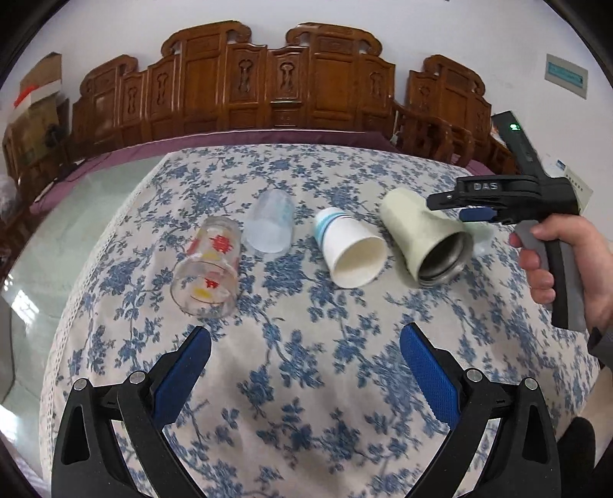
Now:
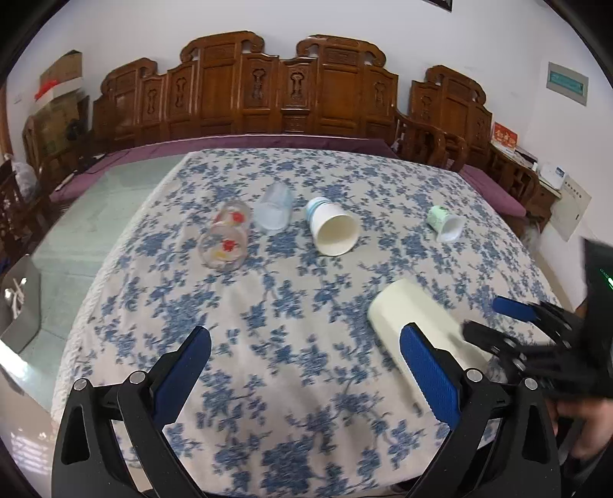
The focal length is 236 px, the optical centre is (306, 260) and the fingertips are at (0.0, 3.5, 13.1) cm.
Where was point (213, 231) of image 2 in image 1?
[187, 266]
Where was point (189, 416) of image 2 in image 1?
out of view
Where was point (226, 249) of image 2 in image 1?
[210, 286]
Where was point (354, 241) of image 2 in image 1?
[380, 267]
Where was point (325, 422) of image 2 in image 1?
out of view
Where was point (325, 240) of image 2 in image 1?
[343, 268]
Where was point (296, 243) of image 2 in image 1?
[303, 272]
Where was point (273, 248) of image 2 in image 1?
[273, 281]
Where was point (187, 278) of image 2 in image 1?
[161, 331]
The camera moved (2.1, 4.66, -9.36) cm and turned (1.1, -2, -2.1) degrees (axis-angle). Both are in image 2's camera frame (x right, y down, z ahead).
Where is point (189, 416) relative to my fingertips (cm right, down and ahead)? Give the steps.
In image 1: out of view, so can't triangulate
Depth by eye ≈ 18.1 cm
Right of the camera ≈ -12.1 cm
Down from the camera ≈ 16.2 cm
Offset = (right, down, depth) - fingertips = (-12.1, 16.2, 18.1) - (0.0, 3.5, 13.1) = (-12.1, 12.7, 5.0) cm
Between the fingers? no
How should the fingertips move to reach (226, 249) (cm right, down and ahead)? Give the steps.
In image 1: (210, 286)
Lens distortion: small
With the camera's turn undone = (210, 286) rotated by (-1.1, 2, 2.1) degrees = (218, 287)
Disparity in y = 287 - 249 = 38 px
Pixels from centre = 287 - 260 = 27 px
Depth = (focal length · move down - pixels from centre · move ahead) / disparity = (236 · 4.66 - 27 · (-9.36)) / 38 = (1099.76 - (-252.72)) / 38 = 1352.48 / 38 = 35.6 cm
Right of the camera ≈ -12.5 cm
Down from the camera ≈ -1.6 cm
Offset = (right, down, depth) - fingertips = (-12.5, -1.6, 35.6) - (0.0, 3.5, 13.1) = (-12.5, -5.1, 22.5) cm
Between the fingers? no
